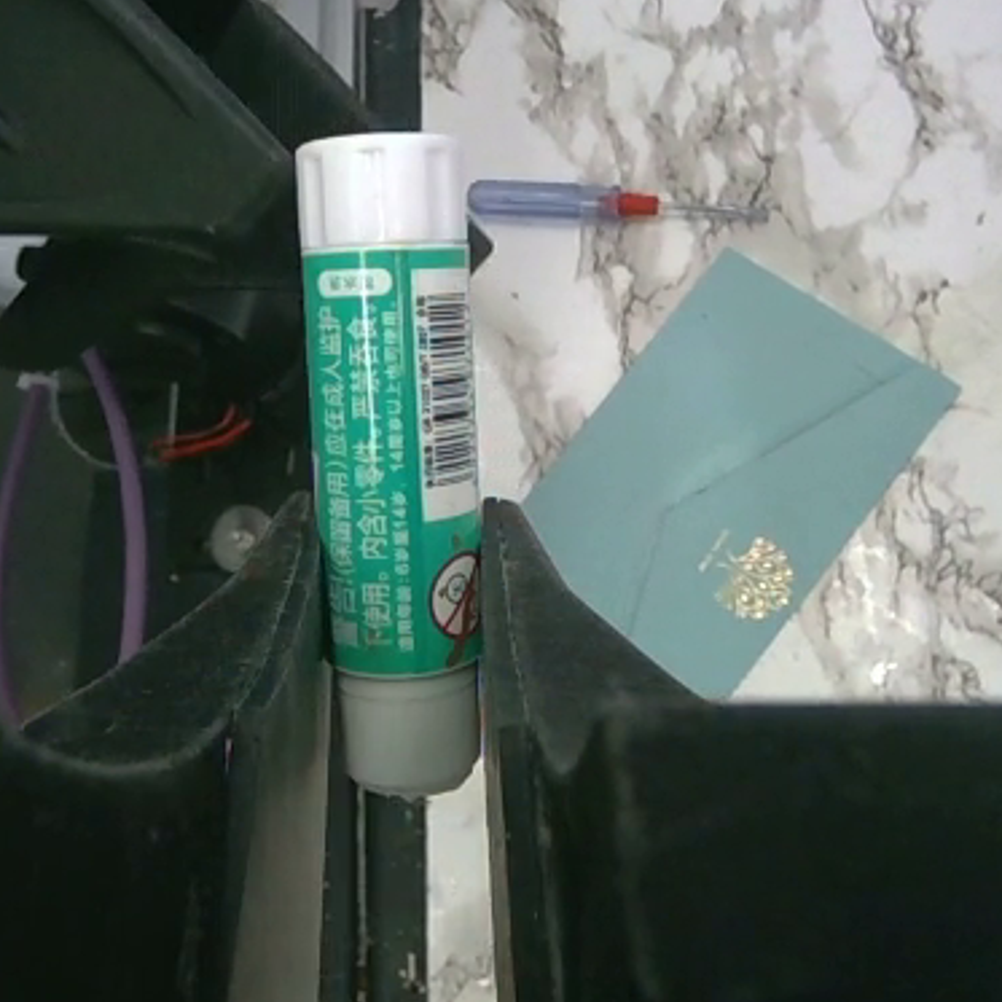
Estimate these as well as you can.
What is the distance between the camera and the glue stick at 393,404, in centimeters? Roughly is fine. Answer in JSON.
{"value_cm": 11}

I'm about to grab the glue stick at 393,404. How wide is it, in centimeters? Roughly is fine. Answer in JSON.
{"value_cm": 2}

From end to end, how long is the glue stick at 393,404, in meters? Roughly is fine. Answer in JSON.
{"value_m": 0.07}

